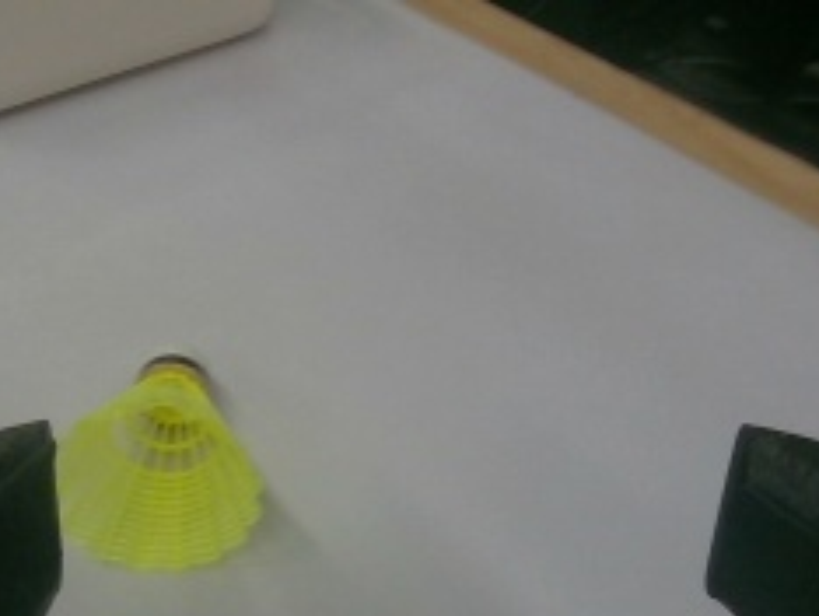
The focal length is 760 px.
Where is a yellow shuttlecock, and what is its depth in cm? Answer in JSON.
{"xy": [162, 481], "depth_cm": 25.7}
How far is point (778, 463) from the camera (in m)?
0.08
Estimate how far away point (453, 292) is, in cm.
34.3
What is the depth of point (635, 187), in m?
0.41
